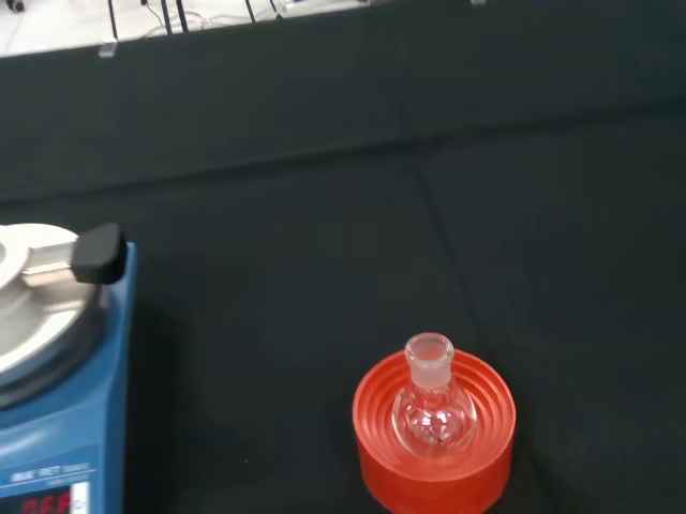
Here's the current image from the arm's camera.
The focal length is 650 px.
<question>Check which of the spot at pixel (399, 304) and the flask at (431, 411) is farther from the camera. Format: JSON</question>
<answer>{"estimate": "spot at pixel (399, 304)"}</answer>
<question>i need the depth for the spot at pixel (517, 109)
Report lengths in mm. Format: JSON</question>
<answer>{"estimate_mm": 689}</answer>
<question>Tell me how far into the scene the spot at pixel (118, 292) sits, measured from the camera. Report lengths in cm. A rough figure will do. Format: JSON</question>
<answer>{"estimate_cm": 46}</answer>
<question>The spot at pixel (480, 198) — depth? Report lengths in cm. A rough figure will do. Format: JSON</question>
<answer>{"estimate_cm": 59}</answer>
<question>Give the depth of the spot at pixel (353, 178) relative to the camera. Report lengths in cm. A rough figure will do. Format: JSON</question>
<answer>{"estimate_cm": 63}</answer>
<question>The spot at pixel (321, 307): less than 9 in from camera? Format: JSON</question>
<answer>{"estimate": false}</answer>
